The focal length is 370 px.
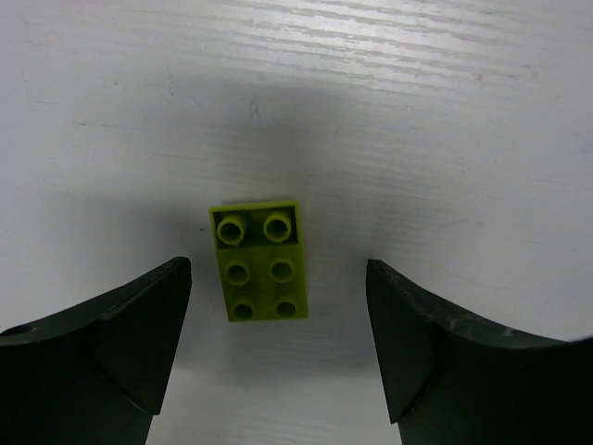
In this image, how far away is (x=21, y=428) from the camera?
0.203ft

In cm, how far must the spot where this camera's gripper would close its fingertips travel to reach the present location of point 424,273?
6.3

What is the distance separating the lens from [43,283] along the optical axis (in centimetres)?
16.3

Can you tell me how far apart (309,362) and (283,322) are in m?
0.03

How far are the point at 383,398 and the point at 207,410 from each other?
0.293 feet

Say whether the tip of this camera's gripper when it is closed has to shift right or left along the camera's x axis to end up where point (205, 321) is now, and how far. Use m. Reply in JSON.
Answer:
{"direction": "left", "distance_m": 0.033}

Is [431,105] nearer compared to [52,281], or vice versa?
[431,105]

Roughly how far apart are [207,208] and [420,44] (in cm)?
9.8

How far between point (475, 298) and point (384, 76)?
0.329 feet

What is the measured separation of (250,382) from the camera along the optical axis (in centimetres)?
17.8

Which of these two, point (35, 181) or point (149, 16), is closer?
point (149, 16)

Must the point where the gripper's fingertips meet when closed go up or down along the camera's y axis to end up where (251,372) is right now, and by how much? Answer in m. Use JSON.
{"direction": "down", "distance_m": 0.054}

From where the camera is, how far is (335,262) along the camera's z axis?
0.15 m

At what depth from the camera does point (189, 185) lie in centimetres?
14.4

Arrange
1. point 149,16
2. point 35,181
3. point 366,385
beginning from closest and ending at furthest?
point 149,16 < point 35,181 < point 366,385

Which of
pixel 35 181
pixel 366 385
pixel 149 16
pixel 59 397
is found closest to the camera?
pixel 59 397

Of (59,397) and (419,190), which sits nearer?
(59,397)

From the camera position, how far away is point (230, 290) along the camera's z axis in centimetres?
13.7

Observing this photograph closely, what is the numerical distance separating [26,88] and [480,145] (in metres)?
0.17

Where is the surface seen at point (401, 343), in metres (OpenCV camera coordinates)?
(0.031, 0.033, 0.100)

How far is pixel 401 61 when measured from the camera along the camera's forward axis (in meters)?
0.12

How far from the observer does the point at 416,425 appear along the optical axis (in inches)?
3.50

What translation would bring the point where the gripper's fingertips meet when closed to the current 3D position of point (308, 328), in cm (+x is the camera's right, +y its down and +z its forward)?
(1.4, 3.0, 1.6)

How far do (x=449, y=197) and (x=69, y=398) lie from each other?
5.29 inches

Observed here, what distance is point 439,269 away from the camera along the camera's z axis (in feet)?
0.50

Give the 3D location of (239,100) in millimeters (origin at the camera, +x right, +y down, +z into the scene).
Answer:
(-18, -45, 132)

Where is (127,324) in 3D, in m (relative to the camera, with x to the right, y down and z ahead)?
(-0.042, 0.026, 0.093)
